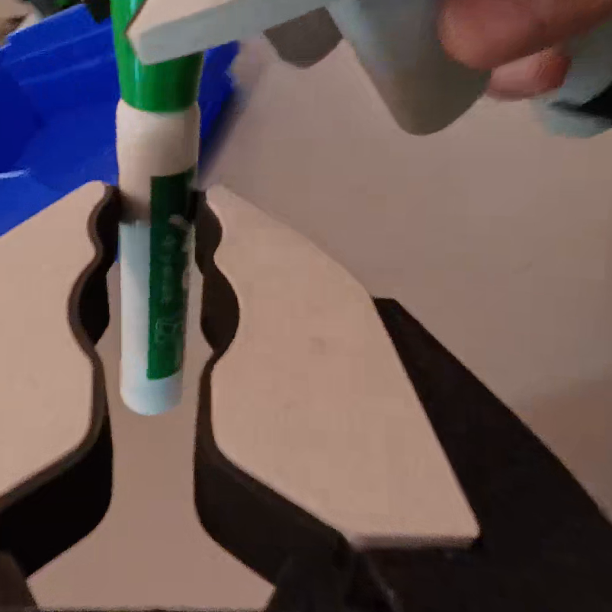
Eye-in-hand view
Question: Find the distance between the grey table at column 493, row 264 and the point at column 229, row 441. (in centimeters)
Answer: 24.6

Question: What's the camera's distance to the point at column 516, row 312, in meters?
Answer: 0.284

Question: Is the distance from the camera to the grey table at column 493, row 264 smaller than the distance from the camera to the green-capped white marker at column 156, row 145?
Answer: No.

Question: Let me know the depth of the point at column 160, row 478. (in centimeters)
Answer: 30.0

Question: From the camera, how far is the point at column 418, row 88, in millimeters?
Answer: 116

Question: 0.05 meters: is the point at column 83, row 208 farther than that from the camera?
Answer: Yes.

